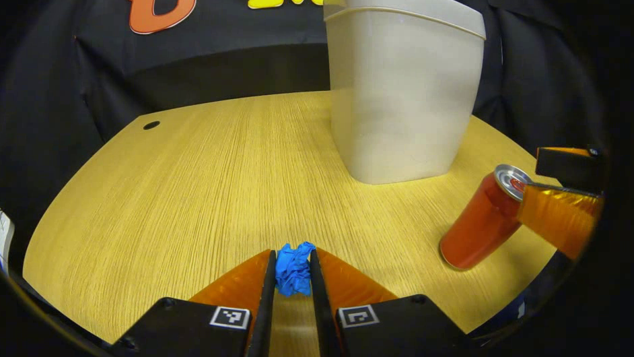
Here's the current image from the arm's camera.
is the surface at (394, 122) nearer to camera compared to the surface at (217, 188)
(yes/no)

yes

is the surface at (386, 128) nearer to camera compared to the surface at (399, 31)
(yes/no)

no

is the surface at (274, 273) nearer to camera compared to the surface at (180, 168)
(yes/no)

yes

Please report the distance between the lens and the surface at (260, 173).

0.297 meters

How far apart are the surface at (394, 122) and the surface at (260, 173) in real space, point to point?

0.192 meters

